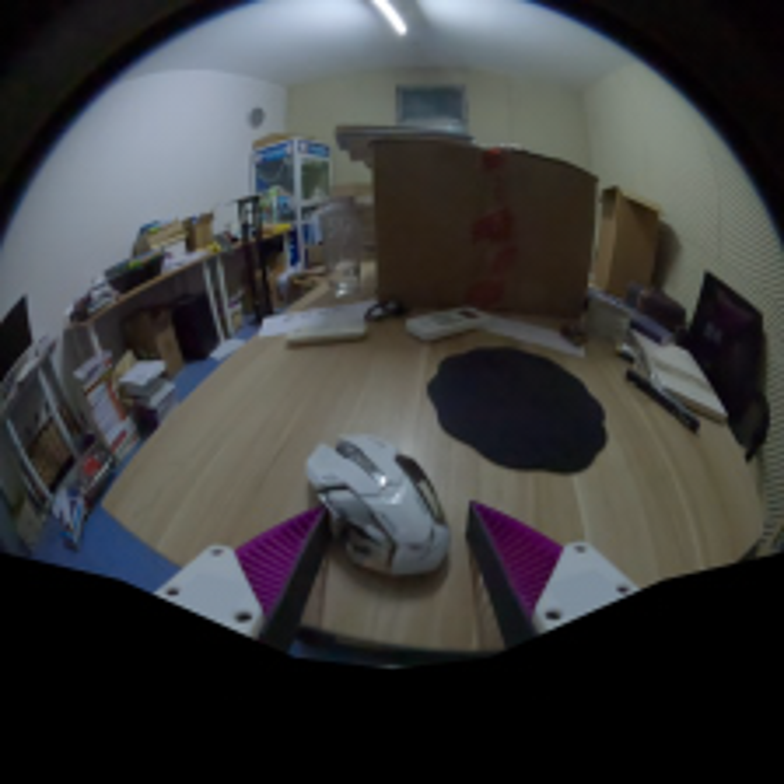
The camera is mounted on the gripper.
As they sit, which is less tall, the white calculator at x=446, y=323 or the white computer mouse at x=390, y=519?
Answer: The white calculator.
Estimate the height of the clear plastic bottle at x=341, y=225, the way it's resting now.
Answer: 19.1 cm.
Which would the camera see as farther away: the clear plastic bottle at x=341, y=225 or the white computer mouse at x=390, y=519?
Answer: The clear plastic bottle.
